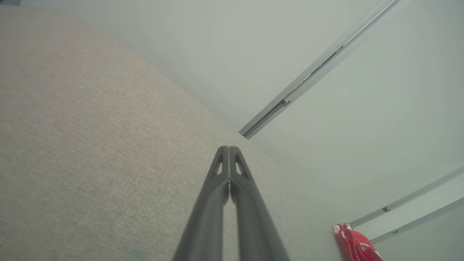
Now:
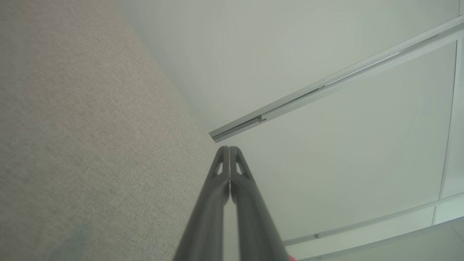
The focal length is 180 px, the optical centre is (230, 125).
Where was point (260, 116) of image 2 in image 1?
[284, 100]
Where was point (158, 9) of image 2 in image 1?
[161, 35]
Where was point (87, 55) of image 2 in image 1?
[114, 90]
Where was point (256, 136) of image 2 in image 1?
[285, 121]
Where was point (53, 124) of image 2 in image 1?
[102, 148]
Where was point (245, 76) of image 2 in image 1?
[256, 67]
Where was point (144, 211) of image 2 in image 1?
[191, 204]
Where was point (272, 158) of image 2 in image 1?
[309, 139]
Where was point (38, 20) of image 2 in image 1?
[69, 74]
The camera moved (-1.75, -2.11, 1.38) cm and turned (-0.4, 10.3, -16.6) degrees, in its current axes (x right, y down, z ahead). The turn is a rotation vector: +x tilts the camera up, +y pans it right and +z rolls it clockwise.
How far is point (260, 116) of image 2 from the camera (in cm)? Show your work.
Same point in image 1: (284, 100)
Lens distortion: small
Corrected for the turn = (284, 100) rotated by (0.4, -10.3, 16.6) degrees = (255, 111)
Parallax in x = 255 - 260 = -5 px, too small to triangulate
Depth by eye: about 70.4 cm
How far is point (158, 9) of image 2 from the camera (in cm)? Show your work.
Same point in image 1: (161, 35)
Lens distortion: small
Corrected for the turn = (161, 35) rotated by (0.4, -10.3, 16.6) degrees = (153, 4)
Parallax in x = 153 - 158 = -5 px, too small to triangulate
Depth by eye: about 53.7 cm
